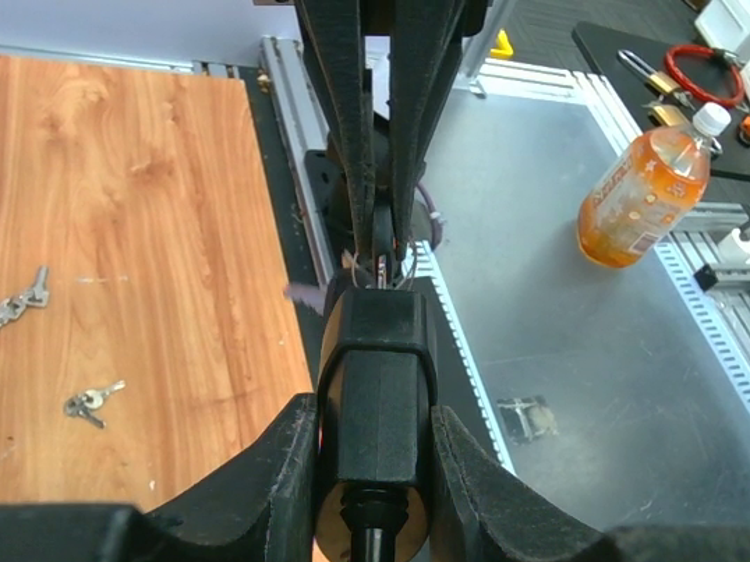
Which side of the key at (74, 407), left or right in the camera view, faces away from the orange bottle at (648, 188)?
Answer:
left
Starting your eye at the orange bottle at (648, 188) in the image and moving it to the key at (74, 407), does your gaze move left or right?
Answer:
left
